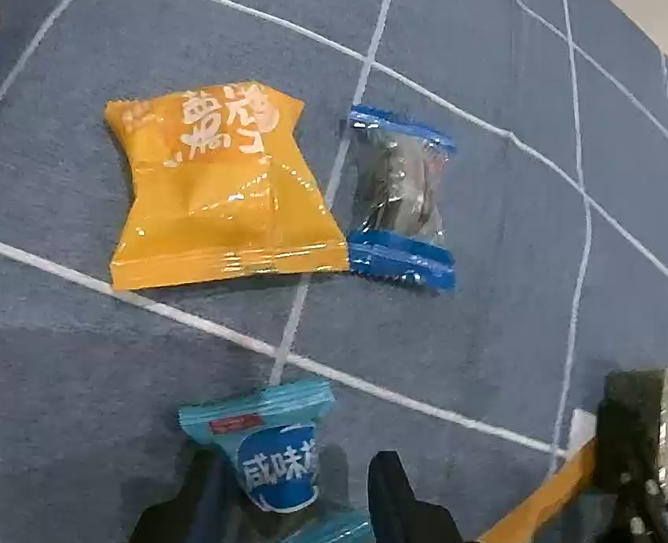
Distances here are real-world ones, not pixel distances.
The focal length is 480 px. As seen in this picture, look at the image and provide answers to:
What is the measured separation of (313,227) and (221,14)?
107 millimetres

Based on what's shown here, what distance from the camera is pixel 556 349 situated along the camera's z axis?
0.193m

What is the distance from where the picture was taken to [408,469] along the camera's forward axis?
153mm

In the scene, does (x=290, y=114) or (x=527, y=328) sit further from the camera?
(x=527, y=328)

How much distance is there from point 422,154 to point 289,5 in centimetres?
9.2

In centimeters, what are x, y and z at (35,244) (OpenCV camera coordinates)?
(-9.0, -1.1, 12.7)

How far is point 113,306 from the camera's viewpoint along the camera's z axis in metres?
0.132

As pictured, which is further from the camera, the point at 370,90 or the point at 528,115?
the point at 528,115

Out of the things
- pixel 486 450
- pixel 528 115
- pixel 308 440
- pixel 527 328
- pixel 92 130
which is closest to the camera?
pixel 308 440

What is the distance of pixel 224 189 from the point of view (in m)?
0.127

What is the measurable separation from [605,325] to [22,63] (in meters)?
0.275

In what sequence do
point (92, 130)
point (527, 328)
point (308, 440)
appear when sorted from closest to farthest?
point (308, 440)
point (92, 130)
point (527, 328)

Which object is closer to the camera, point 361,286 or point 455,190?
point 361,286

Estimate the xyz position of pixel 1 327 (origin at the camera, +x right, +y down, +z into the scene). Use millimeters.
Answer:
(-97, 13, 117)

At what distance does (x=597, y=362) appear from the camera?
0.203 m

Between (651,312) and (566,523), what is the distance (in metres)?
0.130

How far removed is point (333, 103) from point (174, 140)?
72mm

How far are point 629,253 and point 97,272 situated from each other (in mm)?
256

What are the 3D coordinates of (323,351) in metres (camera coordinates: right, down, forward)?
(-0.003, 0.025, 0.153)

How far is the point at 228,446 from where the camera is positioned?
11.7cm

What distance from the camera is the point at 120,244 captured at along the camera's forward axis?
0.382ft

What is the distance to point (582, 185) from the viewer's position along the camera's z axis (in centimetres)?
22.9

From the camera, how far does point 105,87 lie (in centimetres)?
14.9
